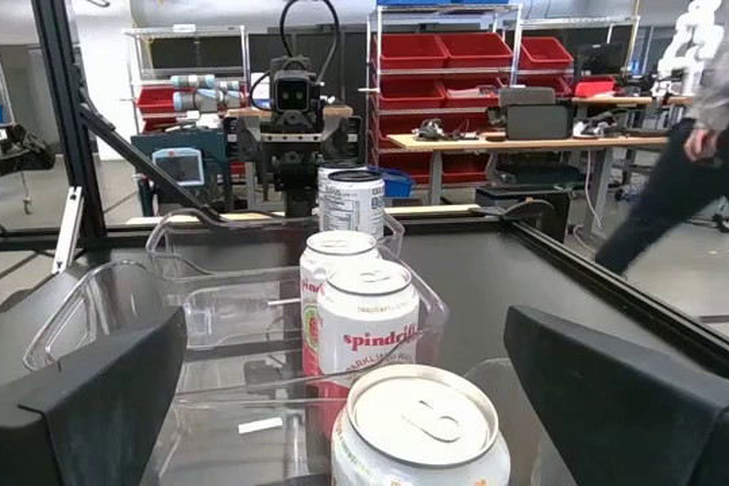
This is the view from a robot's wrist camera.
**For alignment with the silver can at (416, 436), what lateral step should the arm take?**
right by 2.9 centimetres

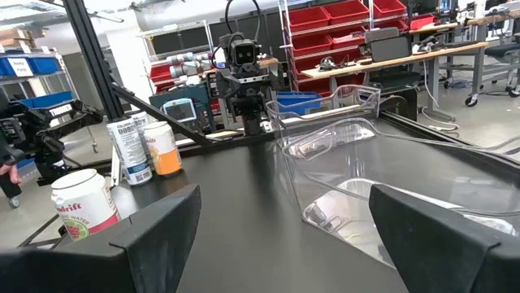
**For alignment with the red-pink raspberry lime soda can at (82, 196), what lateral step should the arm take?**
left by 24.0 centimetres

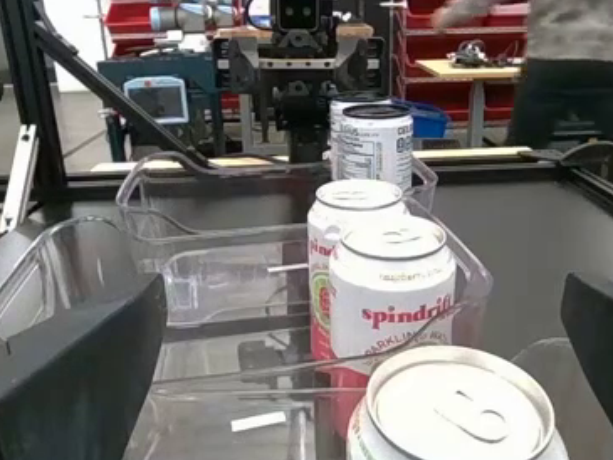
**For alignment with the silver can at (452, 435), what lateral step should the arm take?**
right by 2.9 centimetres

